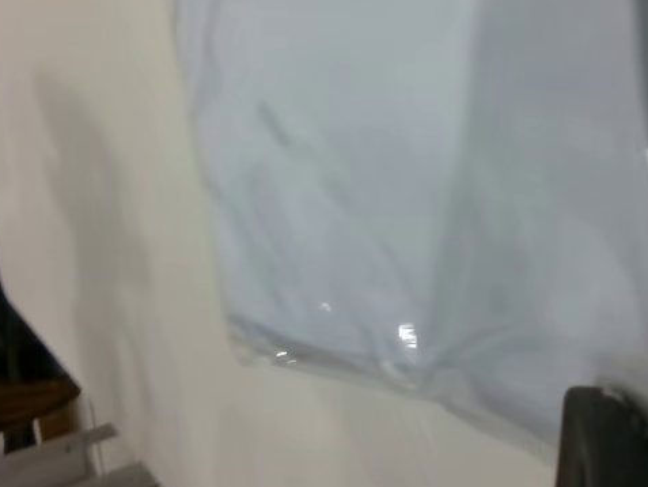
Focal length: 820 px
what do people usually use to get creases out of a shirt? a clothes iron
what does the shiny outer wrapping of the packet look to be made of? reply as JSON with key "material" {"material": "clear plastic"}
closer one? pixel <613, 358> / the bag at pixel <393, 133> pixel <613, 358>
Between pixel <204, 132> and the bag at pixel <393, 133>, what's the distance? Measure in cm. 11.5
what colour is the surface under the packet off-white
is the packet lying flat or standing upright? The packet is lying flat.
